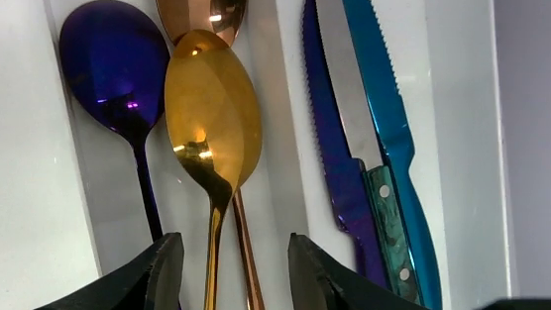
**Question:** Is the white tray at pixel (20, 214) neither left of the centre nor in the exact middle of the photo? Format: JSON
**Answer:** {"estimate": "no"}

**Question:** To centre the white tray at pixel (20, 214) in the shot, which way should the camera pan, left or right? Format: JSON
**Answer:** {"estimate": "left"}

